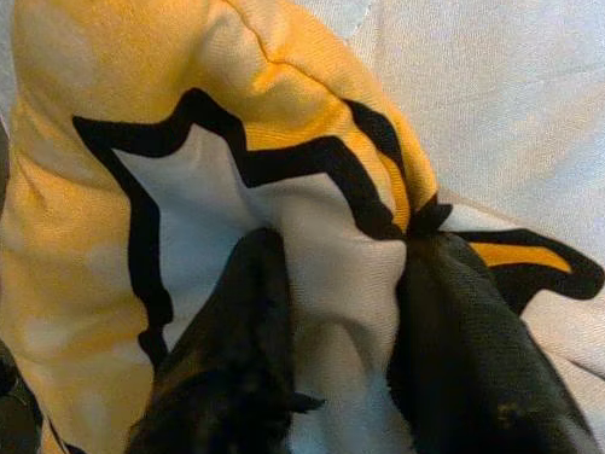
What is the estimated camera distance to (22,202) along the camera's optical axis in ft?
0.35

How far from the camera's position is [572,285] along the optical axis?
9.4cm

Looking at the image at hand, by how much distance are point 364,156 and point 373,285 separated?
21 mm

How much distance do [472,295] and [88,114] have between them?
0.07 metres

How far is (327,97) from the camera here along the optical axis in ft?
0.26

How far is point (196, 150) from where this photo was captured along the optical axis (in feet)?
0.28

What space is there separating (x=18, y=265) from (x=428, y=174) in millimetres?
94

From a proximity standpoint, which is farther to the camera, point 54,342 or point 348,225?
point 54,342

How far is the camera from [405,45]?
98 mm

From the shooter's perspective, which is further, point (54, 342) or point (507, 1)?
point (54, 342)

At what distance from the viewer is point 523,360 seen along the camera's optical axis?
0.200 feet

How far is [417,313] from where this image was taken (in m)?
0.07

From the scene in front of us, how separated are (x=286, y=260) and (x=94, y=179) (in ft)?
0.15

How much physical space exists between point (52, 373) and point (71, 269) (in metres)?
0.03

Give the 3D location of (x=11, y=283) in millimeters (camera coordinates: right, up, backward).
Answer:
(-71, -14, -116)

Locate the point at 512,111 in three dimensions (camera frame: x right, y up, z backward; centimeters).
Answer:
(4.4, 2.4, -10.0)

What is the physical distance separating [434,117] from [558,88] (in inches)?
1.03

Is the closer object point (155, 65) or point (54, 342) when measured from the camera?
point (155, 65)

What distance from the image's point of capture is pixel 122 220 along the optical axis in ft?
0.33

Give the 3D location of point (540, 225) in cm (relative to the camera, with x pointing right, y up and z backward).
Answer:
(5.0, 0.0, -10.1)

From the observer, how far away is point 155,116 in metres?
0.08
